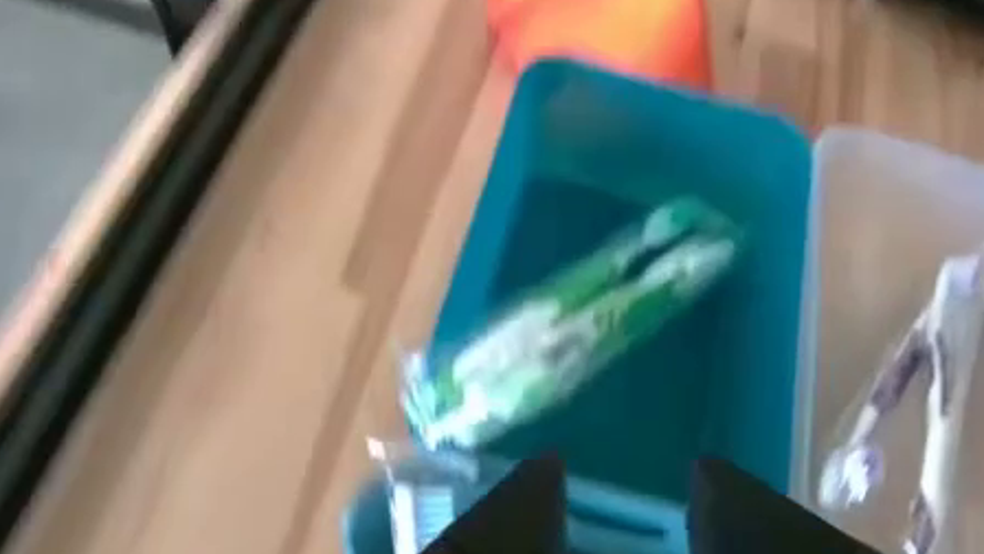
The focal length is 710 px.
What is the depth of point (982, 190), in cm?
32.0
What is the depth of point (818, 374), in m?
0.33
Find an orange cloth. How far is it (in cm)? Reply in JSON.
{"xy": [613, 18], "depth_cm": 33.0}
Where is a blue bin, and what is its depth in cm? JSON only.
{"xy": [618, 143], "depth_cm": 32.8}
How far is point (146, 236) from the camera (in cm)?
29.0
